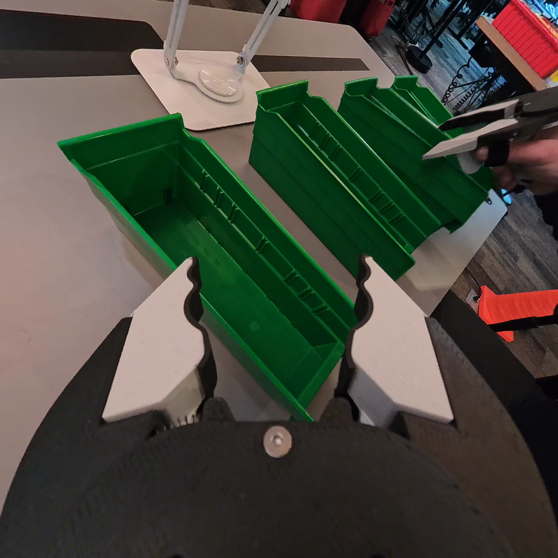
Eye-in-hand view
Query: From this vantage point, how far off is the spot at (171, 69)?
Result: 36.7 centimeters.
Query: What distance separates the spot at (176, 238) from the camera?
Result: 28.2 centimeters.
Query: The spot at (358, 2) from the spot at (307, 132), distance?
Result: 342.6 centimeters.
Query: Tell me how far it is between the spot at (176, 238) and the spot at (171, 69).
Result: 29.5 centimeters.
